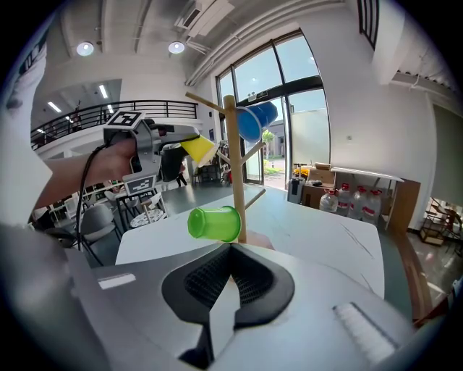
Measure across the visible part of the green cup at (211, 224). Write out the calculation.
Real span: about 9.5 cm
Edges: (187, 224), (240, 224)
Span in the image = 240 - 187 = 53 px
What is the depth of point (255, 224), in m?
0.375
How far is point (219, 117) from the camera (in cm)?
389.6
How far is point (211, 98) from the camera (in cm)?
358.5
